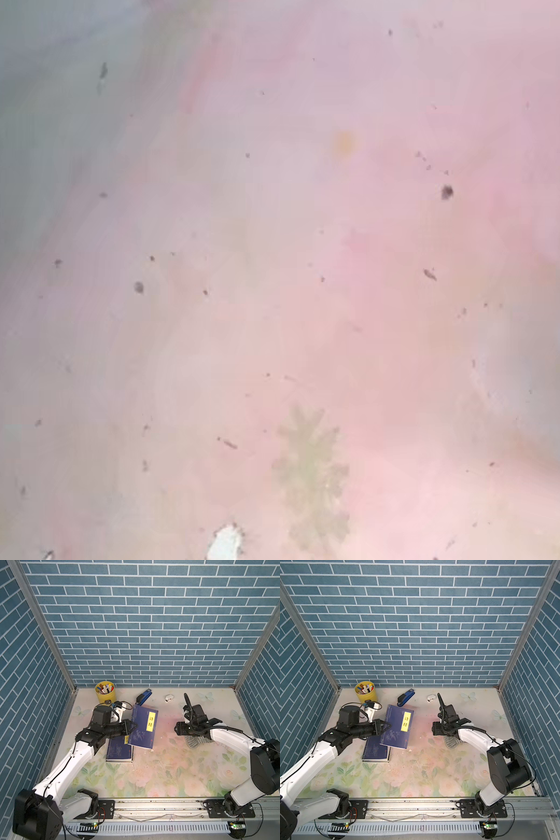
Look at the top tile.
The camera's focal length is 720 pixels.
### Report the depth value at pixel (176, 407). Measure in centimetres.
21.6 cm.

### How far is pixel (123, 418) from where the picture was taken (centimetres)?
22.4 cm.

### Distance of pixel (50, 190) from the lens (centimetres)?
25.0 cm.

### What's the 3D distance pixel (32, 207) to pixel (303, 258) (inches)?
3.8 in.

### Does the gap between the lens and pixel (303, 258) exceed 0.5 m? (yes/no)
No.

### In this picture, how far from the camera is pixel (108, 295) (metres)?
0.233 m.

